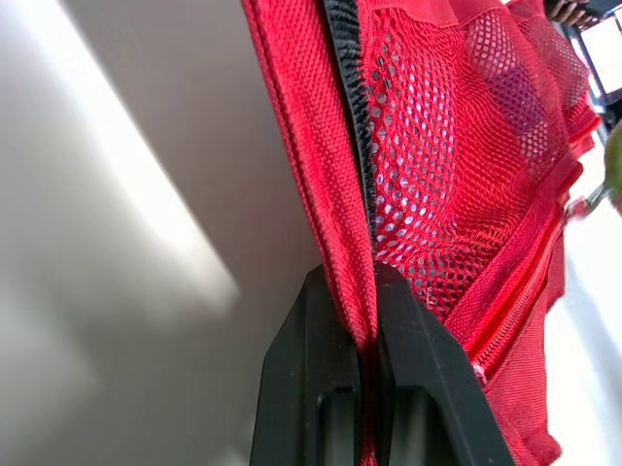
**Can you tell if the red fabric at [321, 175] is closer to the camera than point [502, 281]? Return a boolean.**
true

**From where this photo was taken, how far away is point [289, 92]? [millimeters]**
The camera is separated from point [289, 92] by 61 millimeters.

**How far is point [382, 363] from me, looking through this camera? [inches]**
The camera is separated from point [382, 363] by 2.4 inches.

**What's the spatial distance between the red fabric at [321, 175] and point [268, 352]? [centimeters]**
The actual distance between the red fabric at [321, 175] and point [268, 352] is close to 3.0 centimeters.

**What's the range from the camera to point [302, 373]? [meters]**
Point [302, 373] is at a depth of 0.058 meters.

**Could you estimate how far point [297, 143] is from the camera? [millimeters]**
Looking through the camera, point [297, 143] is about 60 millimeters away.

